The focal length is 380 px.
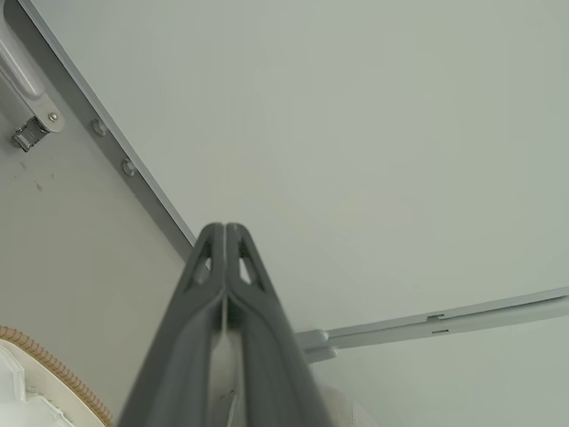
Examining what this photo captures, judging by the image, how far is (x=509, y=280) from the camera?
826 mm

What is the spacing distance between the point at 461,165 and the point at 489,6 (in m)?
0.240

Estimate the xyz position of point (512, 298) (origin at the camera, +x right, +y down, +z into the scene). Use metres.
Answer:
(0.458, 0.174, 0.854)

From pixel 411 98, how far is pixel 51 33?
0.589m

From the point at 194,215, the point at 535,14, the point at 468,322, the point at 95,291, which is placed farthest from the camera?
the point at 468,322

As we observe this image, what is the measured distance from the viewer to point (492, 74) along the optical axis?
1.924 feet

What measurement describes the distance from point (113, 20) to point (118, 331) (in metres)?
0.522

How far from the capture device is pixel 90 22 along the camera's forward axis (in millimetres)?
560

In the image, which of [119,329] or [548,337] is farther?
[548,337]

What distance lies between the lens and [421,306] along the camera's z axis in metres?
0.884

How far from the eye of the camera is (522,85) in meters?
0.592

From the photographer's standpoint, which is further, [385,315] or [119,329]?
[385,315]

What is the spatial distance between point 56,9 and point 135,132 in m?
0.232

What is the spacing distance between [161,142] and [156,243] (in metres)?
0.239

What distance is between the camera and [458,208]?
73.0 cm

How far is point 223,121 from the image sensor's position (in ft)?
2.142

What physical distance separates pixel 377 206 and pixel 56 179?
0.574m

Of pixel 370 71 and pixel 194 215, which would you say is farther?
pixel 194 215

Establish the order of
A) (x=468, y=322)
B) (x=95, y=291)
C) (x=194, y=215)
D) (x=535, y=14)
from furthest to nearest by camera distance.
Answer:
1. (x=468, y=322)
2. (x=194, y=215)
3. (x=95, y=291)
4. (x=535, y=14)

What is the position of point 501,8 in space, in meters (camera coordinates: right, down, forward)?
(0.278, -0.264, 0.535)

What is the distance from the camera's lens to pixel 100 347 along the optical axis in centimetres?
58.3

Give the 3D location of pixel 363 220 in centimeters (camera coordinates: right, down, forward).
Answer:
(14.6, 1.2, 75.8)

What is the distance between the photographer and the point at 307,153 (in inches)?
26.80
